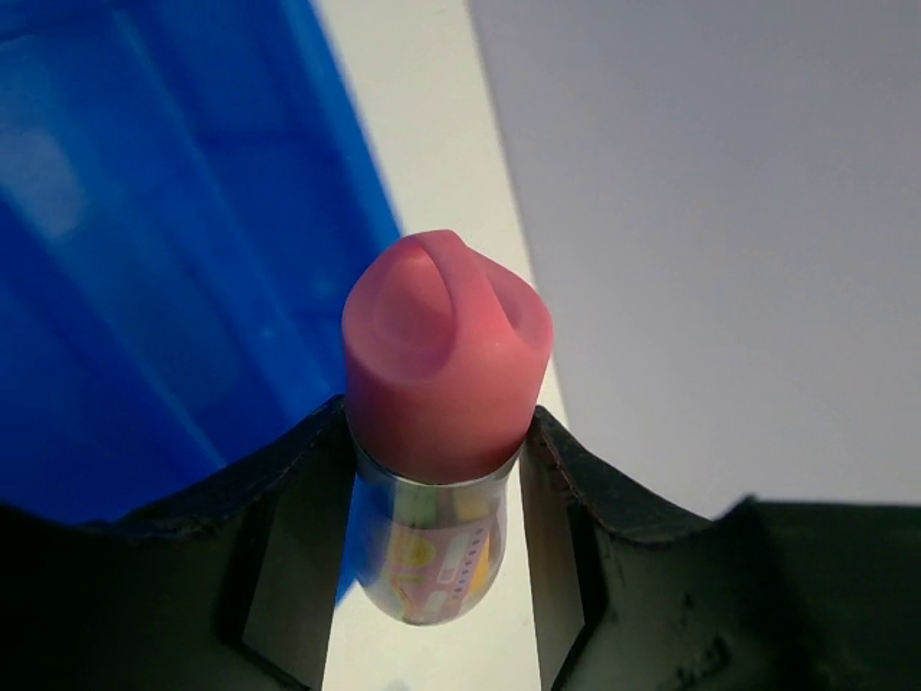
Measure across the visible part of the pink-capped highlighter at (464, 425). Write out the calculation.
Real span ≈ 3.7 cm
Edges: (351, 430), (529, 423)
Apparent span = √((529 - 351)² + (430 - 423)²) = 178 px
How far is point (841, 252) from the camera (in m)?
0.317
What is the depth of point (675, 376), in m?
0.442
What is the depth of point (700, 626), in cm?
4.4
